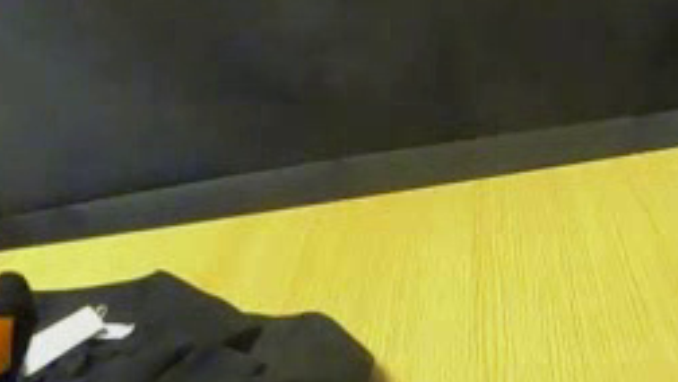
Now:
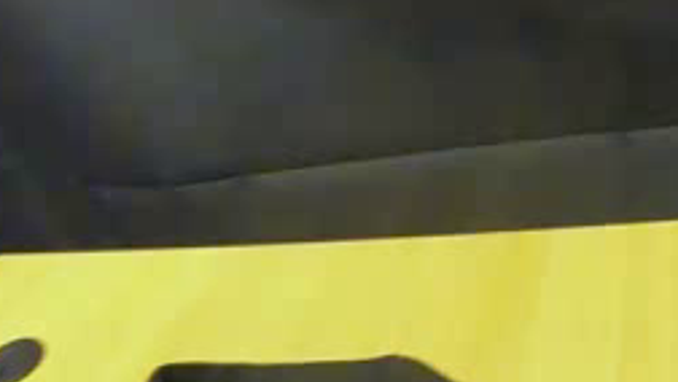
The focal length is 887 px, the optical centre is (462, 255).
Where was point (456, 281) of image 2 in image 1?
[194, 247]
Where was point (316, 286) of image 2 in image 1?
[103, 261]
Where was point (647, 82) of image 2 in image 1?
[345, 120]
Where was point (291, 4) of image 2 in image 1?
[95, 73]
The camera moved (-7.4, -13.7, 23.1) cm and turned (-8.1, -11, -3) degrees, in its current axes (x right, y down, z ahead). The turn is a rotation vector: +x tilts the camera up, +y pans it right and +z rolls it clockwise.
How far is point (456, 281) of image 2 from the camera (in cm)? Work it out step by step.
Same point in image 1: (194, 247)
Lens distortion: too large to triangulate
Estimated depth: about 49.6 cm
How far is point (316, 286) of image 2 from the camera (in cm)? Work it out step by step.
Same point in image 1: (103, 261)
Lens distortion: too large to triangulate
Estimated depth: about 52.3 cm
